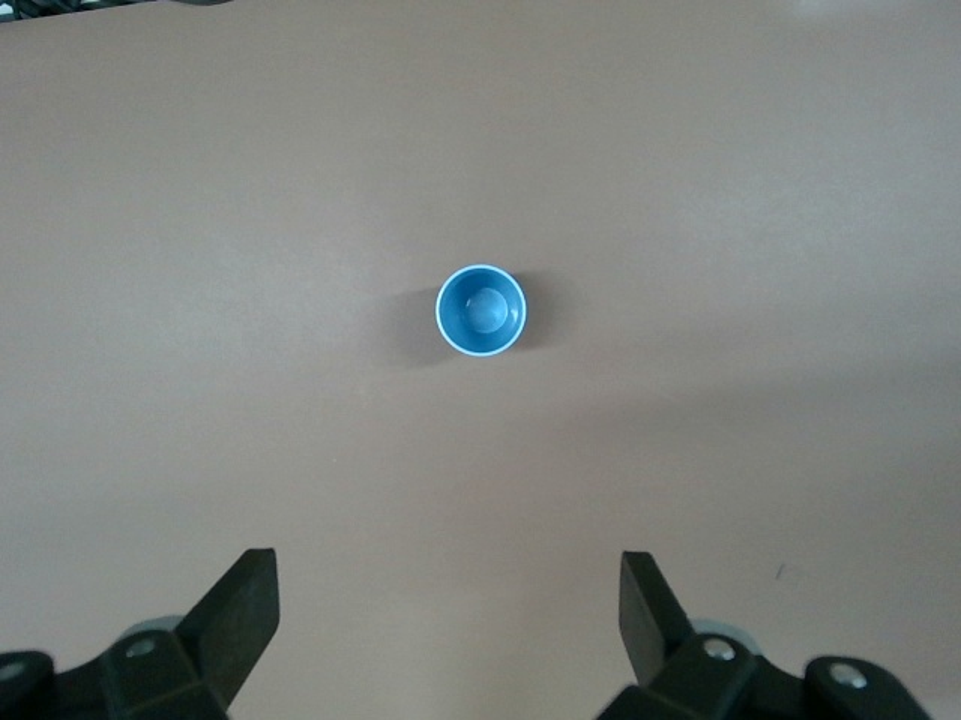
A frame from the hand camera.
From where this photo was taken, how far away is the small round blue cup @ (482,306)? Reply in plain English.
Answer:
The small round blue cup @ (482,306) sits 598 millimeters from the camera.
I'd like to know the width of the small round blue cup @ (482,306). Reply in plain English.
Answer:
Width-wise, the small round blue cup @ (482,306) comes in at 87 millimeters.
